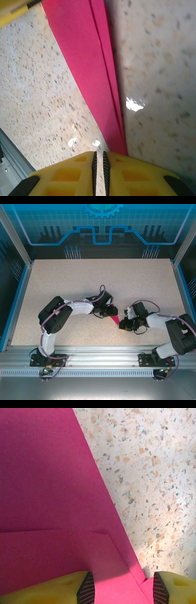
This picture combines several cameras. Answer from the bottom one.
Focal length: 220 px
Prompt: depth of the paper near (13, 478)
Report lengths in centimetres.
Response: 6.9 cm.

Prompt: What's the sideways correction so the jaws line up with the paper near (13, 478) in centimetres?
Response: Roughly 3.5 cm left for the paper near (13, 478).

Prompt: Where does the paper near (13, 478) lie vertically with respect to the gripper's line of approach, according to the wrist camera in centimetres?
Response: Looks like 4.8 cm up.

